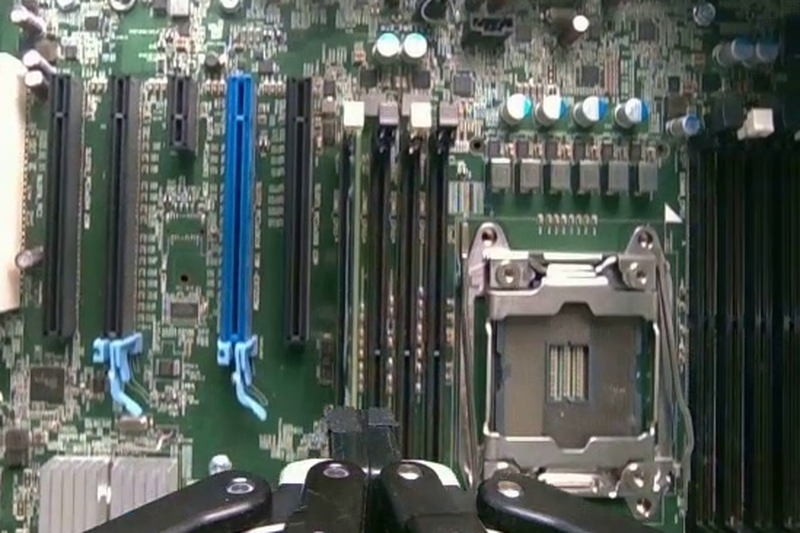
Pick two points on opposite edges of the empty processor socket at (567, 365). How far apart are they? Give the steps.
True span ≈ 6.3 cm
Endpoints: (479, 367), (657, 364)
Apparent span = √((657 - 479)² + (367 - 364)²) = 178 px
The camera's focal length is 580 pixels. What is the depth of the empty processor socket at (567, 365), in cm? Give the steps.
Distance from the camera = focal length × true span / apparent span = 580 × 6.3 / 178 = 20.5 cm
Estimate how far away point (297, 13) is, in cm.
20.6
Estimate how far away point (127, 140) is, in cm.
19.8
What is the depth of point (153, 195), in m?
0.204
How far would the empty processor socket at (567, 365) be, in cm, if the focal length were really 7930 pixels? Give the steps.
Distance from the camera = focal length × true span / apparent span = 7930 × 6.3 / 178 = 280.7 cm
